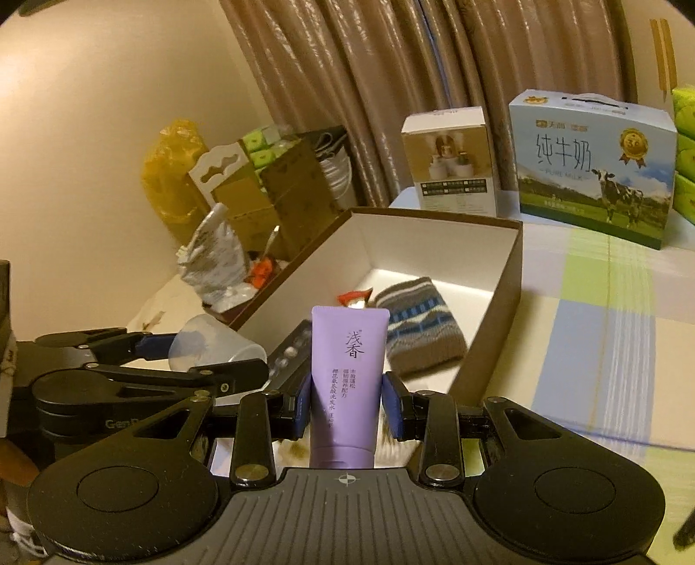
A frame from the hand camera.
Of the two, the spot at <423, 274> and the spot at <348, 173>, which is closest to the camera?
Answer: the spot at <423, 274>
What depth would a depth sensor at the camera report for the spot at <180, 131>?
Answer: 1196 millimetres from the camera.
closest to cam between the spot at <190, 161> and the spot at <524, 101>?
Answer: The spot at <524, 101> is closer.
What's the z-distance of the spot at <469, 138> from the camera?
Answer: 411 millimetres from the camera.
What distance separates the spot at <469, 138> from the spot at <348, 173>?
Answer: Estimated: 1114 millimetres.
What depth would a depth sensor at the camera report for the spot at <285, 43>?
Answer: The camera is 1263 millimetres from the spot at <285, 43>.
